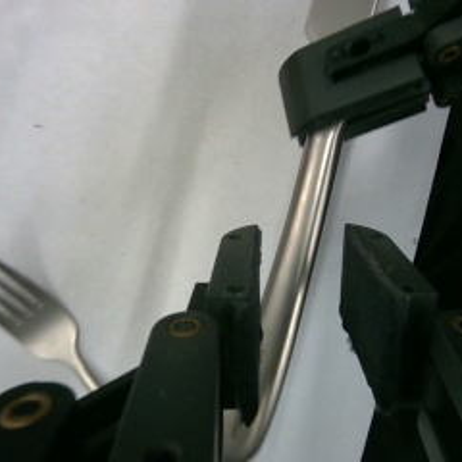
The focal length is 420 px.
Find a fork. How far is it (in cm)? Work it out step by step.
Position in the image: (18, 308)
Edges: (10, 334), (45, 290)
Span in pixels = √((45 - 10)² + (334 - 290)²) = 56 px
True span ≈ 2.4 cm
Distance from the camera = focal length · true span / span in pixels = 420 · 2.4 / 56 = 18.0 cm
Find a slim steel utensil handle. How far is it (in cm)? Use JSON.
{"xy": [314, 193], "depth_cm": 8.9}
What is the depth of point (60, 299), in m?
0.19
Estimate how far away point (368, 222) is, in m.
0.22
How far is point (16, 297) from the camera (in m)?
0.19
